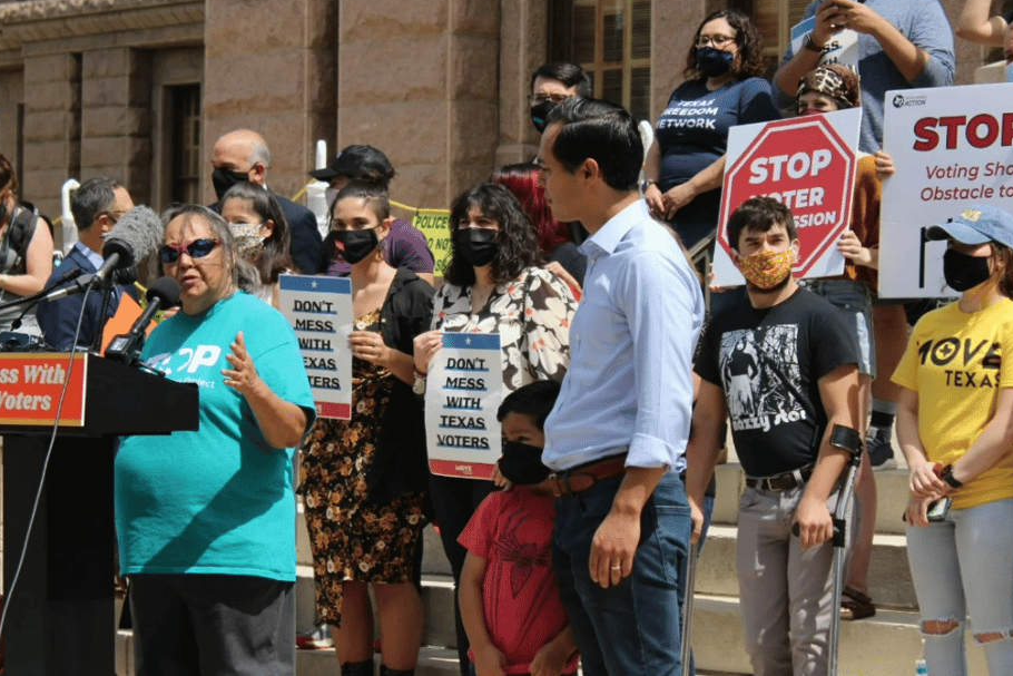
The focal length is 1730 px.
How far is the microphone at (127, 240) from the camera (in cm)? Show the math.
Edge pixels: (152, 209), (105, 279)
True size across the line of sight: about 25.4 cm
Size in the image = sqrt((152 - 105)^2 + (279 - 209)^2) = 84 px
Depth = focal length * true size / size in the image = 1730 * 25.4 / 84 = 523.1 cm
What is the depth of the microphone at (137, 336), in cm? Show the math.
Edge pixels: (170, 277), (122, 363)
True size across the line of sight: about 28.1 cm
Size in the image = sqrt((170 - 122)^2 + (363 - 277)^2) = 98 px
Depth = focal length * true size / size in the image = 1730 * 28.1 / 98 = 496.1 cm
